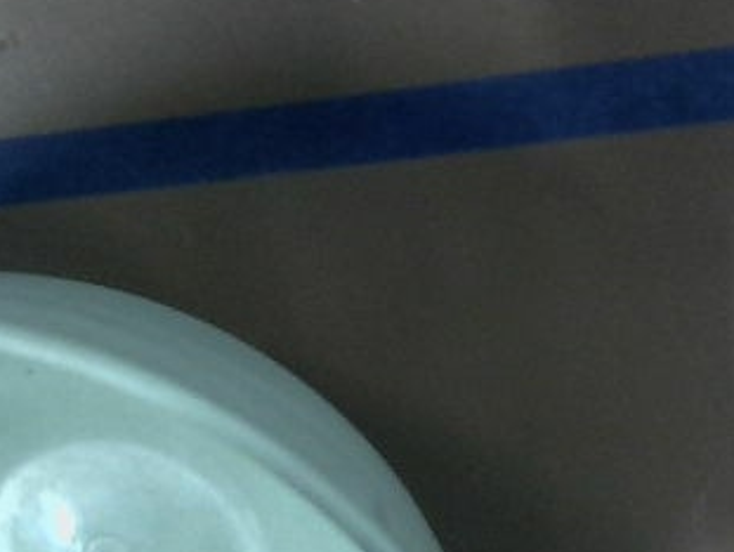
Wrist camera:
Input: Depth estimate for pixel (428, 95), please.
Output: 6.0 in
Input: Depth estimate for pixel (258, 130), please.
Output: 6.2 in
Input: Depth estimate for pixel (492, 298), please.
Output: 6.4 in
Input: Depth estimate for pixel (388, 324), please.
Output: 6.5 in
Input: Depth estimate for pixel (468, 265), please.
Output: 6.3 in
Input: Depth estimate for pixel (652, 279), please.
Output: 6.2 in
